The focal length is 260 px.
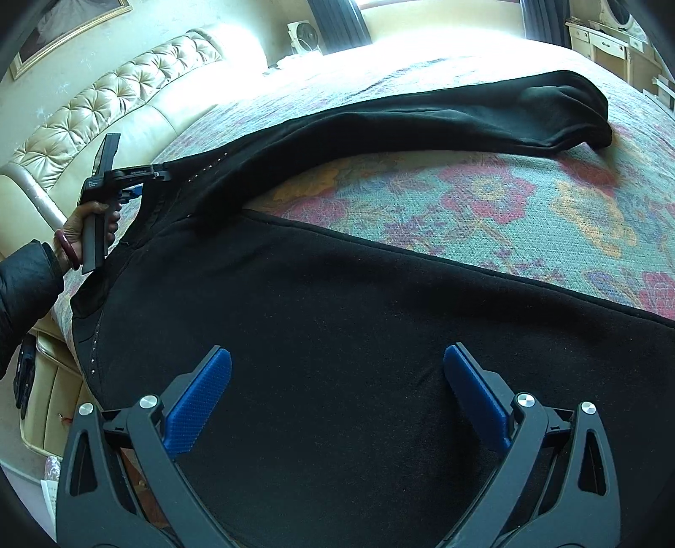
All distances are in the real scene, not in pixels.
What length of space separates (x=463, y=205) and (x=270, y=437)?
188 mm

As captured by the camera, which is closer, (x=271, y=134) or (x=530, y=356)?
(x=530, y=356)

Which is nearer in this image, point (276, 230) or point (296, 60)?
point (276, 230)

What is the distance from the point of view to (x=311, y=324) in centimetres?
14.3

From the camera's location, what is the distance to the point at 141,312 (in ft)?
0.671

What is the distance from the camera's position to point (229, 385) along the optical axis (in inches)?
5.36

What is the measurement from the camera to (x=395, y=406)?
105 millimetres

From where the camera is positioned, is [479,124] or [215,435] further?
[479,124]

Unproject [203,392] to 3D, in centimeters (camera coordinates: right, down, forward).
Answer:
(-5.1, 4.6, 8.2)

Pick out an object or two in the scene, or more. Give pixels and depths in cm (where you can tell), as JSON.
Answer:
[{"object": "cream tufted headboard", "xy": [105, 110]}, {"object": "floral bedspread", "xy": [527, 202], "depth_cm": 14.4}]

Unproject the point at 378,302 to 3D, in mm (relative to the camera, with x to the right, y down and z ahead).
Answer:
(21, 16, 138)

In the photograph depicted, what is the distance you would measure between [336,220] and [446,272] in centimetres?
9.4

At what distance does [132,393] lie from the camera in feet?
0.499

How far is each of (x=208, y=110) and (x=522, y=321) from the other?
1.447m

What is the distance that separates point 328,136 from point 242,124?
0.436 m

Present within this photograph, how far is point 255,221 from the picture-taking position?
219 millimetres

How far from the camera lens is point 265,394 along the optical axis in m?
0.127

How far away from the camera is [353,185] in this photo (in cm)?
21.2
